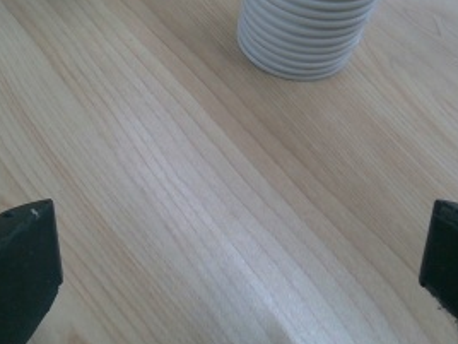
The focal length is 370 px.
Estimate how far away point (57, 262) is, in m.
0.09
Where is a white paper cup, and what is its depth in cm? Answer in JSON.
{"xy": [301, 24], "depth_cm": 18.5}
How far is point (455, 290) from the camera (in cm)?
8.0
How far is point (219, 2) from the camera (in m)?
0.25
